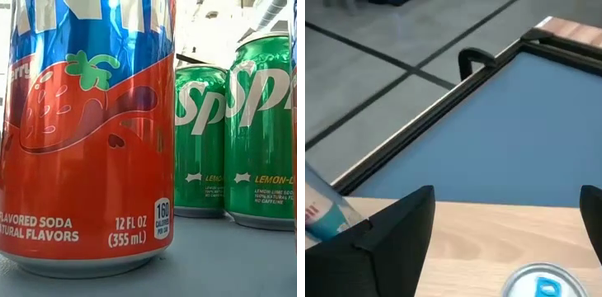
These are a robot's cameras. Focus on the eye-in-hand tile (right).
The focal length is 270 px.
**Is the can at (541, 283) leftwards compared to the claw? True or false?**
false

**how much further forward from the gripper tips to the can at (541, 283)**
about 34 millimetres

